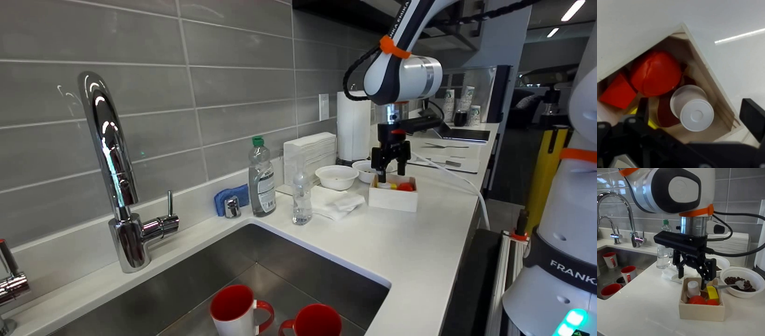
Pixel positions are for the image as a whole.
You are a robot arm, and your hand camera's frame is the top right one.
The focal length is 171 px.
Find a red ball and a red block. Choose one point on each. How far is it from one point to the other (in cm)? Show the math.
Red ball: at (656, 74), depth ≈ 18.2 cm
Red block: at (618, 92), depth ≈ 19.2 cm
Difference across the image ≈ 4.7 cm
Depth difference = 19.2 − 18.2 = 1.0 cm
Total distance = √(difference across the image² + depth difference²) = √(4.7² + 1.0²) = 4.8 cm
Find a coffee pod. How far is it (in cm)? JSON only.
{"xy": [696, 115], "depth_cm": 18.2}
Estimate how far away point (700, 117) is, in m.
0.183
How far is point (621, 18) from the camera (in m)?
0.218
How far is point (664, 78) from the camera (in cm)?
18.5
